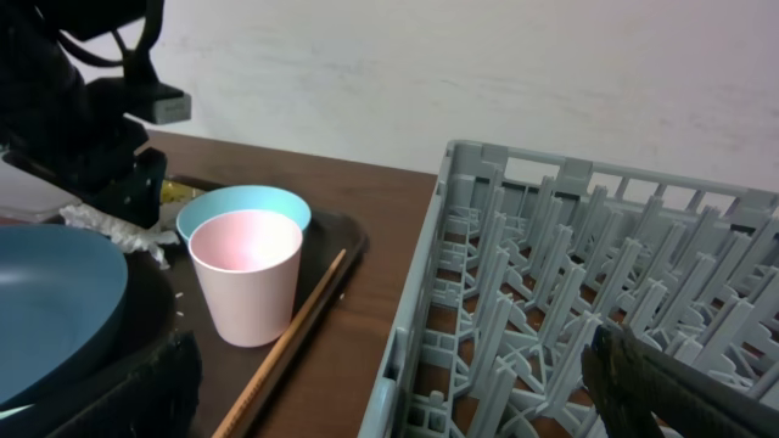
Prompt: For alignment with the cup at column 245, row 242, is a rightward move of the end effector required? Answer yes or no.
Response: no

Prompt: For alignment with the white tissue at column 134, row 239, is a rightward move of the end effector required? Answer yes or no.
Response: no

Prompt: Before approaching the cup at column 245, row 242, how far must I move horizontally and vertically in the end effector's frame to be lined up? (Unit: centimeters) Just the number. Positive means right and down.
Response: (-10.9, 7.3)

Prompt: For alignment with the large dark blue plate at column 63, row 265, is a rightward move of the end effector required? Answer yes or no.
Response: no

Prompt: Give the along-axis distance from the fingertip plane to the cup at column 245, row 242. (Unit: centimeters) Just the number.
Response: 19.5

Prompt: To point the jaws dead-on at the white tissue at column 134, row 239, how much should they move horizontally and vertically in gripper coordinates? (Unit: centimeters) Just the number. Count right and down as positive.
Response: (-23.5, 9.8)

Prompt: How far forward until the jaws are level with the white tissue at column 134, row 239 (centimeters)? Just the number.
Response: 24.9

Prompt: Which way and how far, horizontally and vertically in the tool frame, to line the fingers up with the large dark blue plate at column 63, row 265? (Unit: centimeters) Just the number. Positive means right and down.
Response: (-26.8, 10.0)

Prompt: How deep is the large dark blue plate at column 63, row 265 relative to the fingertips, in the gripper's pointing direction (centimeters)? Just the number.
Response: 20.3

